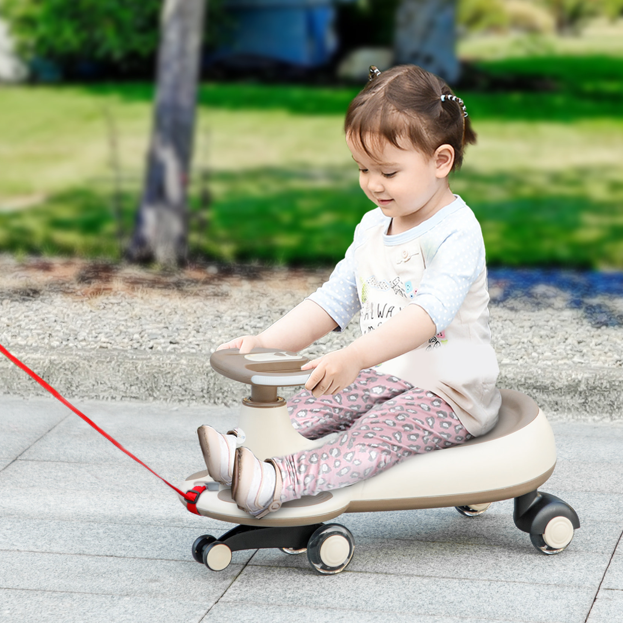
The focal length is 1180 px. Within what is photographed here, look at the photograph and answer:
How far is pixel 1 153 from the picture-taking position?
13156 mm

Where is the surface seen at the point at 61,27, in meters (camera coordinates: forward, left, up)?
(13.78, 2.91, 3.31)

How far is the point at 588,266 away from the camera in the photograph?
7412 millimetres

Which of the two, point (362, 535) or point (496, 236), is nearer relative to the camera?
point (362, 535)

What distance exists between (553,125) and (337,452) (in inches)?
432

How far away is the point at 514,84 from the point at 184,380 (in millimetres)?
11022

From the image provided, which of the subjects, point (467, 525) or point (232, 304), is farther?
point (232, 304)

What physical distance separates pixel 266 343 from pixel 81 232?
21.8 ft

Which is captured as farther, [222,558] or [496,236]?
[496,236]

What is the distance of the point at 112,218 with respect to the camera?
1001cm

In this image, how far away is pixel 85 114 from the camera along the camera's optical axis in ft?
45.1

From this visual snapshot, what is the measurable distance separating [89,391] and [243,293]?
1.77 m

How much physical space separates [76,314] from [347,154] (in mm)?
7222

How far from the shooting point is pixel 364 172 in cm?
285

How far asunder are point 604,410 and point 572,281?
2606 millimetres

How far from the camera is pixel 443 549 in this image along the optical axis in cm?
303

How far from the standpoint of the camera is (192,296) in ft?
19.6

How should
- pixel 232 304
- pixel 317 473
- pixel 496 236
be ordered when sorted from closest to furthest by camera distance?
pixel 317 473, pixel 232 304, pixel 496 236

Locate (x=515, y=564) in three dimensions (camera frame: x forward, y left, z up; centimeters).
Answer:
(292, -51, -63)

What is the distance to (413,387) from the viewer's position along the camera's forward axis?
2962 millimetres

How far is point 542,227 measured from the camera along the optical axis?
930 cm

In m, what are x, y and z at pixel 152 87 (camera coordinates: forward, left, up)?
(14.22, 1.91, 2.69)

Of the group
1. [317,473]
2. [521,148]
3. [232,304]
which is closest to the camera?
[317,473]
